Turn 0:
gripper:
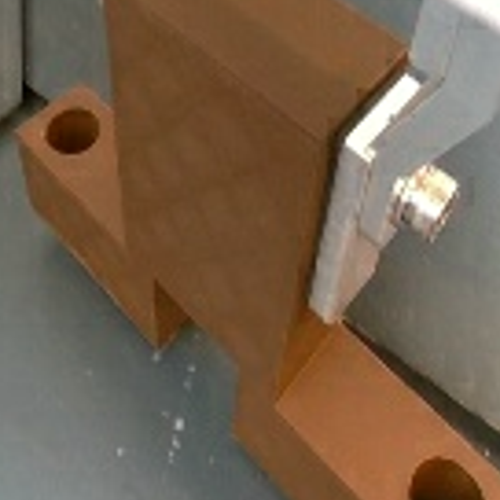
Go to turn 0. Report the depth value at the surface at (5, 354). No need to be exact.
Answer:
20 centimeters
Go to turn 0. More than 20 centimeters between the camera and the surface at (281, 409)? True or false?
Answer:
false
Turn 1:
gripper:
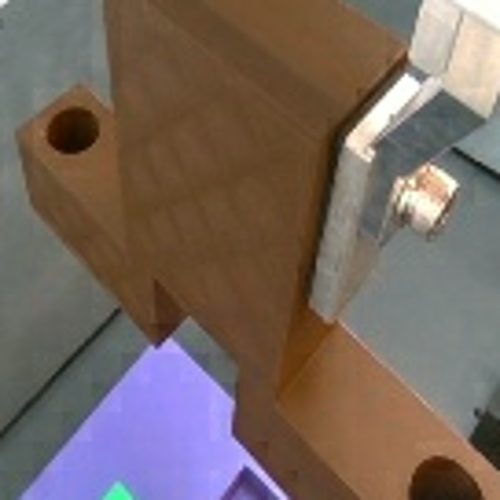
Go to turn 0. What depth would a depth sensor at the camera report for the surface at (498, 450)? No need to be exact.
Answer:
19 centimeters
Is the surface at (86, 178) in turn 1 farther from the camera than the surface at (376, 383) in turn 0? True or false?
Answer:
true
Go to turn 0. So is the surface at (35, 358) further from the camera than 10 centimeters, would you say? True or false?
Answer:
true
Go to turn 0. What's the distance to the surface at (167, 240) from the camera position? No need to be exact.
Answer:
17 centimeters
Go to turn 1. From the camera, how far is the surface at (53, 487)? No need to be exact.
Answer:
36 centimeters
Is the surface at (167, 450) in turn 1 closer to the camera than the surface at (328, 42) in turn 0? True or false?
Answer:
false
